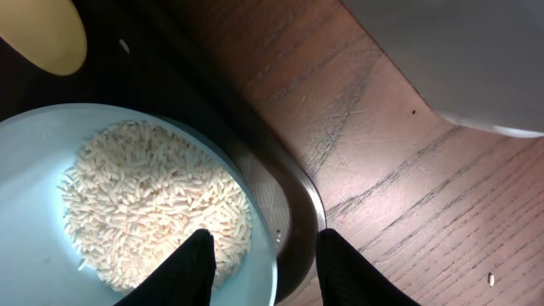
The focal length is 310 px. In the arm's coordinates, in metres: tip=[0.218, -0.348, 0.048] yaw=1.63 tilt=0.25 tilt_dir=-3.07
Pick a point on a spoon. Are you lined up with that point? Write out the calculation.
Spoon: pixel (27, 7)
Going straight down, the gripper lands at: (260, 185)
Offset right in the image ≈ -0.094 m
Offset up in the image ≈ 0.077 m
Image right, in the arm's axes = (cos(yaw), sin(yaw)) = (cos(1.63), sin(1.63)) = (-0.059, 0.998)
Image up, in the arm's axes = (-sin(yaw), cos(yaw)) = (-0.998, -0.059)
Move = offset right × image right + offset up × image up = -0.094 × (-0.059, 0.998) + 0.077 × (-0.998, -0.059) = (-0.071, -0.098) m
New position = tip + move = (0.218, -0.348) + (-0.071, -0.098) = (0.147, -0.446) m
Distance to move = √((-0.071)² + (-0.098)²) = 0.121 m
Lined up (within 0.02 m)? 0.121 ≥ 0.02, so no
